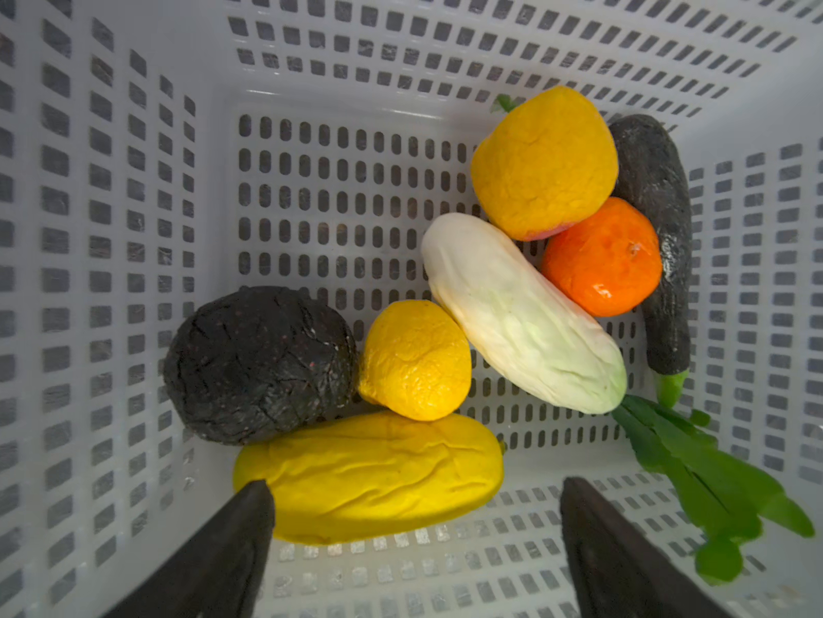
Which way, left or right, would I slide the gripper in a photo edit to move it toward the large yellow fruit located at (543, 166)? Right
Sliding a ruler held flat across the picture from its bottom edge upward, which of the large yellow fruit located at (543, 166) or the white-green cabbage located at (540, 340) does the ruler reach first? The white-green cabbage
